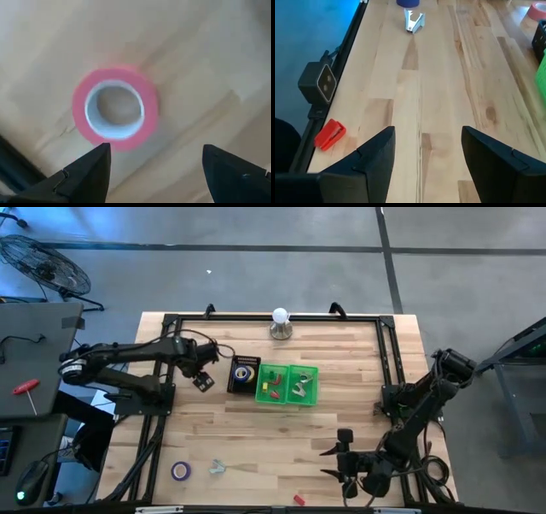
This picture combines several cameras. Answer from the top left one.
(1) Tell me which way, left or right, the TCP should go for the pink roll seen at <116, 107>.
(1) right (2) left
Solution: (2) left
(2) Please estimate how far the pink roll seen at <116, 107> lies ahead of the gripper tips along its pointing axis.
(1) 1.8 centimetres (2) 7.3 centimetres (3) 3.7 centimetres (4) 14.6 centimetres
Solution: (2) 7.3 centimetres
